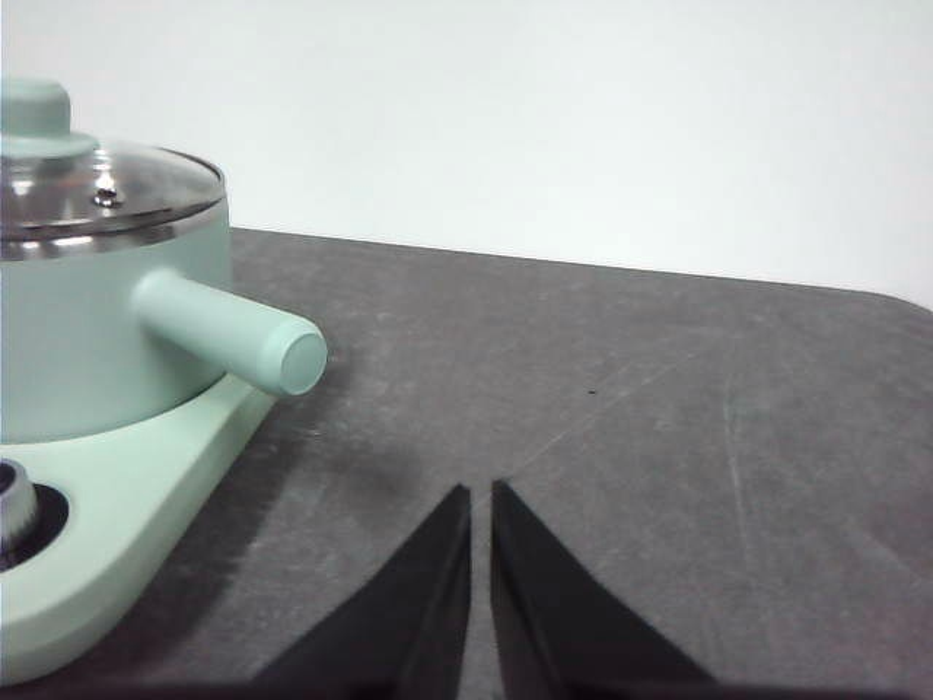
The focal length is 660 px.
In 3D, how far are the fingertips from the steamer at (88, 336)?
Answer:
21.8 cm
